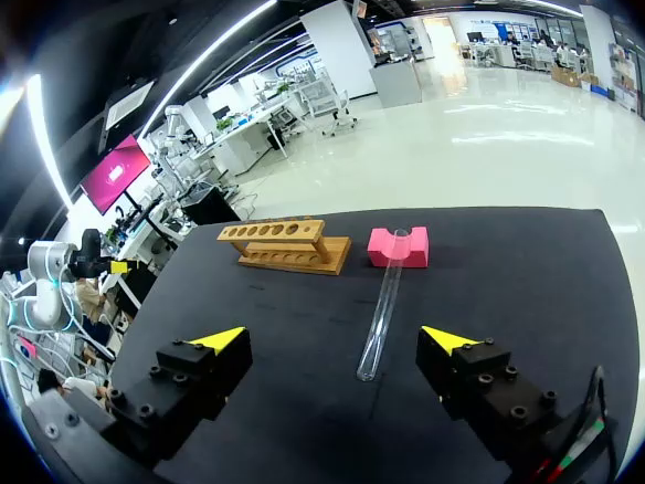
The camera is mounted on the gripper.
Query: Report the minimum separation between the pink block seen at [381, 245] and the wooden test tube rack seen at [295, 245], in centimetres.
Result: 5.0
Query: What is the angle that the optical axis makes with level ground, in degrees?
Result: 39
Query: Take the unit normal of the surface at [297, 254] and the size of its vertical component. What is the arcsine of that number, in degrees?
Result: 81
